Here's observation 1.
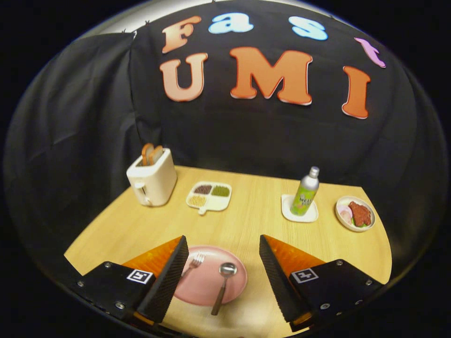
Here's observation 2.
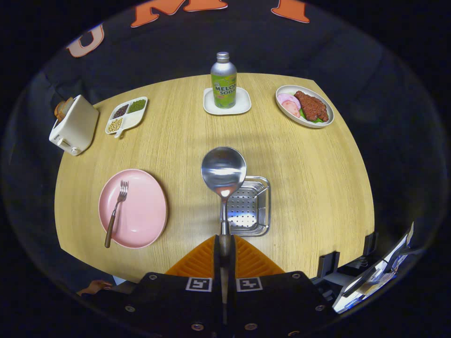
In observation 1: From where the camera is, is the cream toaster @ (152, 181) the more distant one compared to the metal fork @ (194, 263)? Yes
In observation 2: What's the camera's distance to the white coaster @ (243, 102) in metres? About 0.420 m
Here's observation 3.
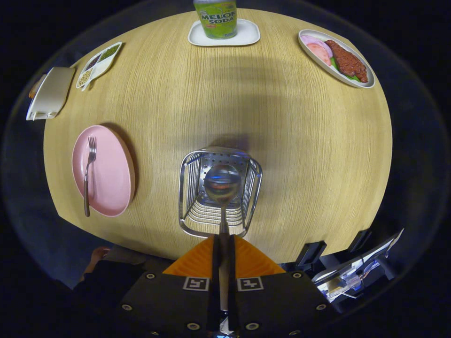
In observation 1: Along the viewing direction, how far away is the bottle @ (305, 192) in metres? About 0.414 m
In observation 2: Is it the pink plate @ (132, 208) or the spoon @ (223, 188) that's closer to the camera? The spoon
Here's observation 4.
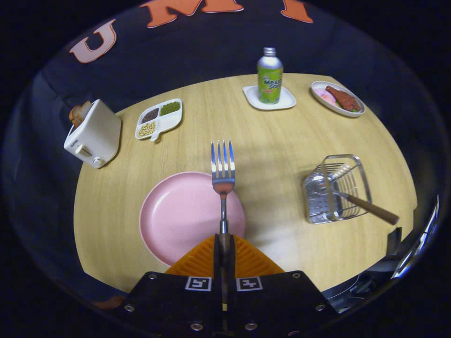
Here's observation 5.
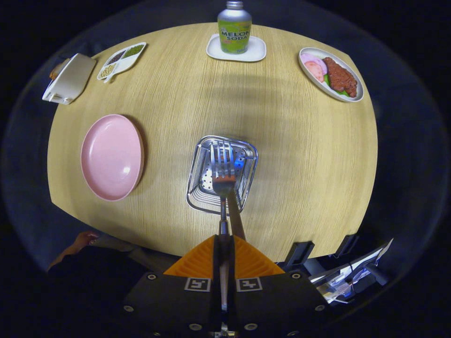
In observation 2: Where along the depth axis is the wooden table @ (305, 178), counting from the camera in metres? About 0.329 m
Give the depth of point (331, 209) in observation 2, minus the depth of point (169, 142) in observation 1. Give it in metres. -0.569 m
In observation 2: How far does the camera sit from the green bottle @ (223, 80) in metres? About 0.301 m
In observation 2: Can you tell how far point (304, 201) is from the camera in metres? About 0.309 m
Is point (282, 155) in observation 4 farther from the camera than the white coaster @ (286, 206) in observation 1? No
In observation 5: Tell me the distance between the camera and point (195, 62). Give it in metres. About 0.266 m
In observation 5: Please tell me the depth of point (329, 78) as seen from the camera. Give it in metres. About 0.239 m
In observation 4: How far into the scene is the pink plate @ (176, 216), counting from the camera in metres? About 0.277 m
